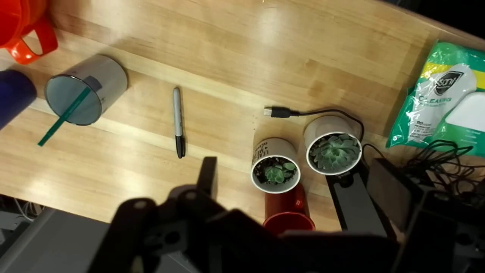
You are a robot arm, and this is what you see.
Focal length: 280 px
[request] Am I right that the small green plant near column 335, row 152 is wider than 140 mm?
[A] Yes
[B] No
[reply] [B] No
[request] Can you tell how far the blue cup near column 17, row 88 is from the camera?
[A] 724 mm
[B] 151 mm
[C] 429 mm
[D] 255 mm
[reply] [C] 429 mm
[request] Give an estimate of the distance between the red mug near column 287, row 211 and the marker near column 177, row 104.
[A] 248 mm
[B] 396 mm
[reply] [A] 248 mm
